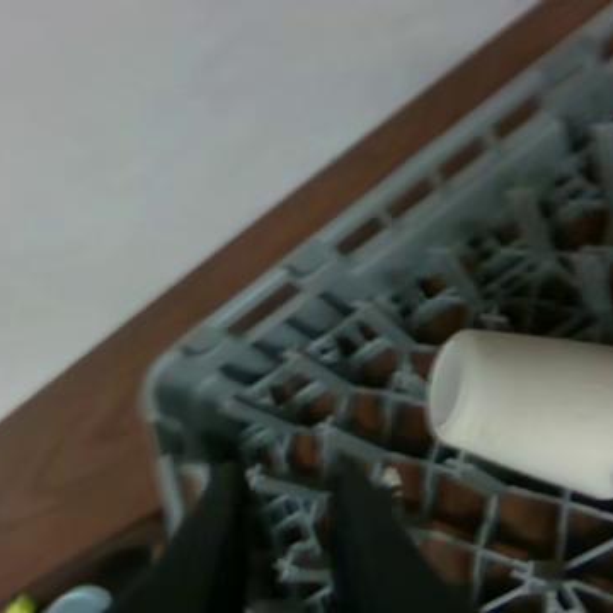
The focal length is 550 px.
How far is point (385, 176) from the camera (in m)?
0.477
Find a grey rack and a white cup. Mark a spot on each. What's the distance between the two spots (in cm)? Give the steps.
Grey rack: pixel (607, 218), depth ≈ 34.7 cm
White cup: pixel (545, 406), depth ≈ 23.5 cm
Difference across the image ≈ 13.5 cm
Depth difference = 34.7 - 23.5 = 11.2 cm
Straight-line distance = sqrt(difference across the image^2 + depth difference^2) = sqrt(13.5^2 + 11.2^2) = 17.5 cm
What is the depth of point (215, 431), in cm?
41.9
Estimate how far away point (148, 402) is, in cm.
38.2
